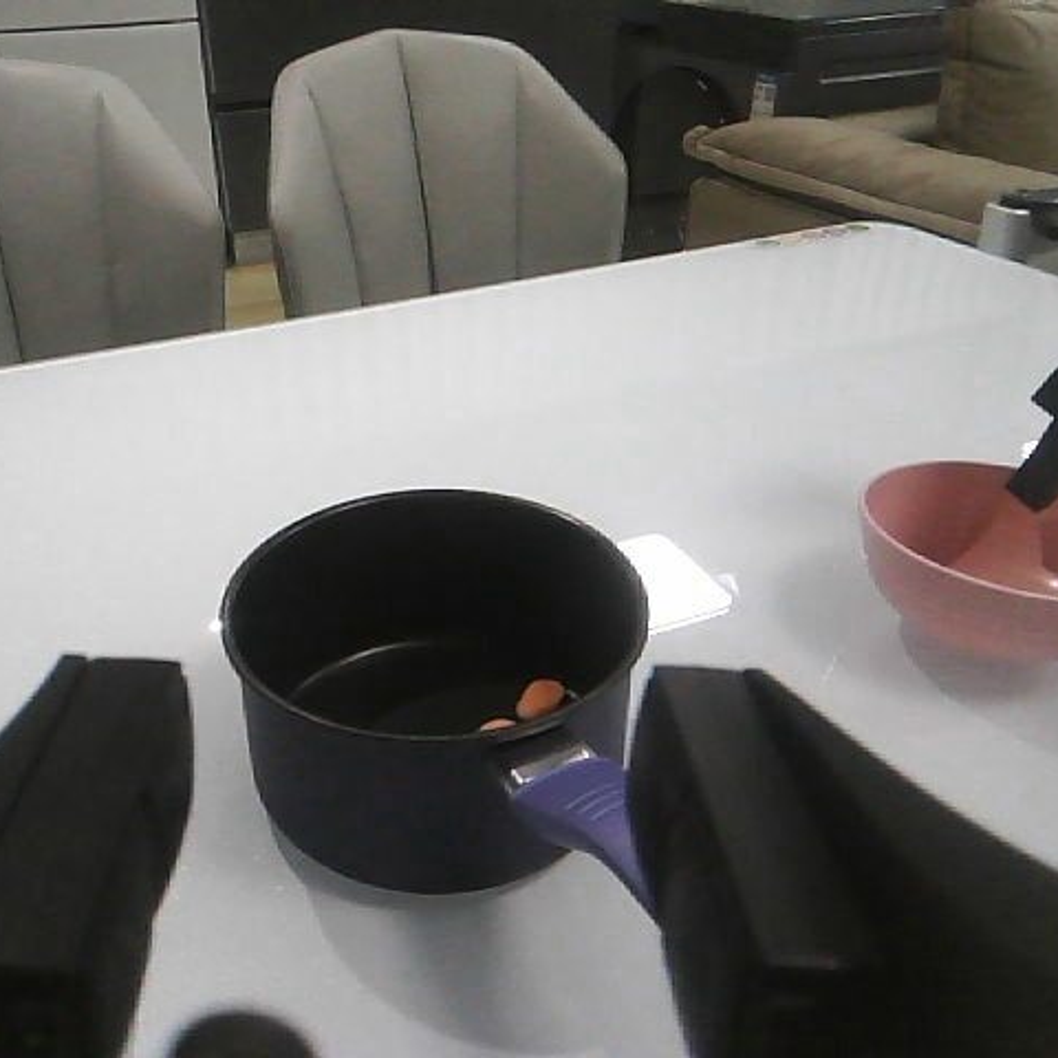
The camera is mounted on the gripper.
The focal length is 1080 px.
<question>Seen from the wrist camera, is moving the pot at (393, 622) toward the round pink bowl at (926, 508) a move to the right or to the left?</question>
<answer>right</answer>
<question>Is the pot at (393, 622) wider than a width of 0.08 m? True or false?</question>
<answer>true</answer>
